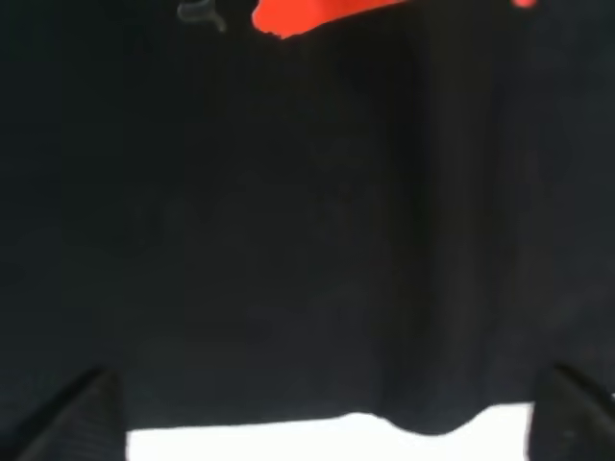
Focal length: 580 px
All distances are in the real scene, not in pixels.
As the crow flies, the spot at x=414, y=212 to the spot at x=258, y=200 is 1.6 inches.
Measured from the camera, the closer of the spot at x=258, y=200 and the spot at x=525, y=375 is the spot at x=258, y=200.
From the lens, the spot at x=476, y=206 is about 6.0 inches away.
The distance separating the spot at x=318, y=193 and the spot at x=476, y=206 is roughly 1.6 inches.
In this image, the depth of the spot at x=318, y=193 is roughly 6.0 inches.
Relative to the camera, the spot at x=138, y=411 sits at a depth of 7.6 inches.
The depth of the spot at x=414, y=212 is 6.1 inches.
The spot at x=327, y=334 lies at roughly 6.8 inches from the camera.
